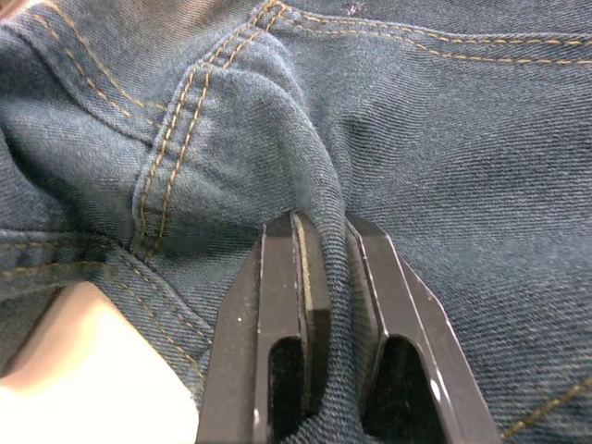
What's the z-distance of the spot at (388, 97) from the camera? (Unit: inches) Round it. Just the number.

4

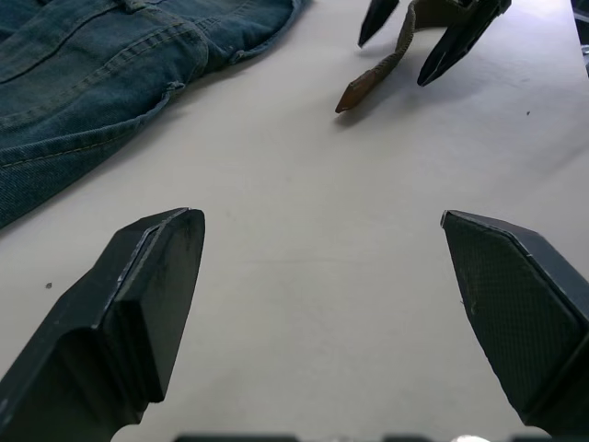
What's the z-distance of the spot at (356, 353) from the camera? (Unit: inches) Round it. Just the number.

6

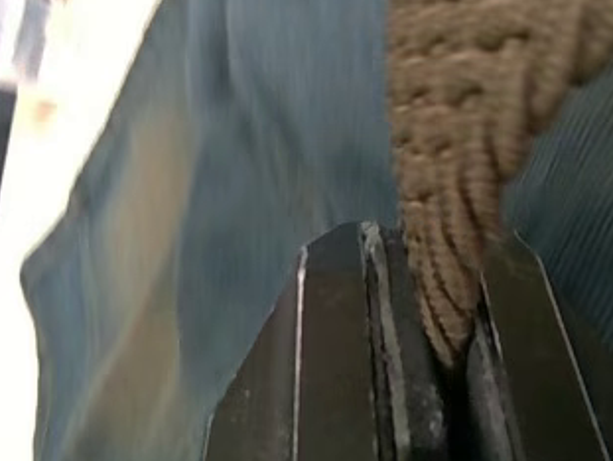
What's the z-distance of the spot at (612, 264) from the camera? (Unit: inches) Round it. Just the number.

4

